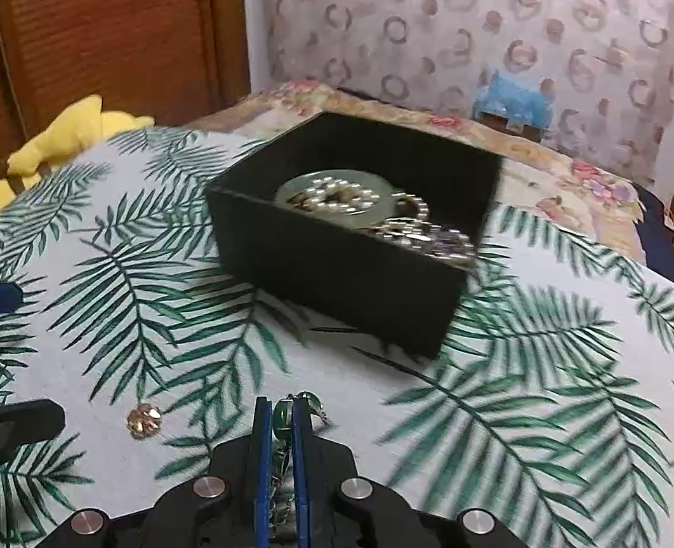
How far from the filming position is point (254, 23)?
76.87 inches

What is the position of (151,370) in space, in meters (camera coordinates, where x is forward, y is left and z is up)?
(0.165, 0.086, -0.044)

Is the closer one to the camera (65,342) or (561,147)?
(65,342)

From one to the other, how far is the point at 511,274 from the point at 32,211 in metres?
0.39

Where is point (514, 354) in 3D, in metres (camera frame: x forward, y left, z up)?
(0.183, -0.092, -0.038)

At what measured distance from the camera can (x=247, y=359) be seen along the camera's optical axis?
173 millimetres

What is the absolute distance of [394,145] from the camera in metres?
0.25

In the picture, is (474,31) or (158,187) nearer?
(158,187)

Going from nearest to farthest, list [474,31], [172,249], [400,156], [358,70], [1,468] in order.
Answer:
[1,468] < [172,249] < [400,156] < [474,31] < [358,70]

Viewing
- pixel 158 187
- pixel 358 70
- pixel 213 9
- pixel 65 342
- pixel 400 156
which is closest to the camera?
pixel 65 342

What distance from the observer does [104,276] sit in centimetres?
21.1

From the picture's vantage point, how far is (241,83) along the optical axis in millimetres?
2114

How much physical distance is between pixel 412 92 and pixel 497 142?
91.9 centimetres

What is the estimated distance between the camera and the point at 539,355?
182 mm

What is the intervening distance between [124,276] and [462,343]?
195 millimetres

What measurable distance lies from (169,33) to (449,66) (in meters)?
1.35

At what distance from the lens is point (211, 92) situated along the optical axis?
124.5cm

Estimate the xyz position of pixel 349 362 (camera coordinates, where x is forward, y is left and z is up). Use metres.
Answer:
(0.175, -0.006, -0.040)

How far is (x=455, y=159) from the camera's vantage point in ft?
0.78

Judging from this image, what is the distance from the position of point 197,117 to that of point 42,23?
67.7 centimetres

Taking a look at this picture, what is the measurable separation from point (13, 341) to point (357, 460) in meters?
0.20

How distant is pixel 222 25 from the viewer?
1.15m
